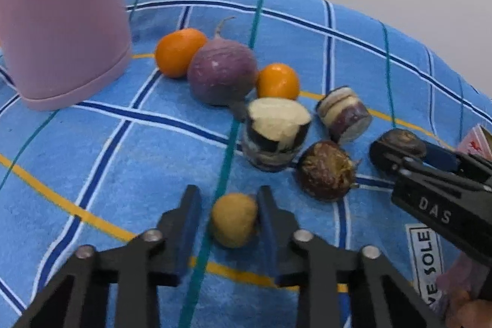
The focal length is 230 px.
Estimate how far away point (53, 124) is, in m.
0.148
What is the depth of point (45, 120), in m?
0.149
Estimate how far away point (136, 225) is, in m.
0.109
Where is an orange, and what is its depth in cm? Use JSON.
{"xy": [177, 48], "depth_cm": 16.6}
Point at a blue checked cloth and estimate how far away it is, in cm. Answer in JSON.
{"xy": [118, 156], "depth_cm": 13.5}
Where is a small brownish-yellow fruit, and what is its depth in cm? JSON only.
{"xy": [235, 210], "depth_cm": 10.4}
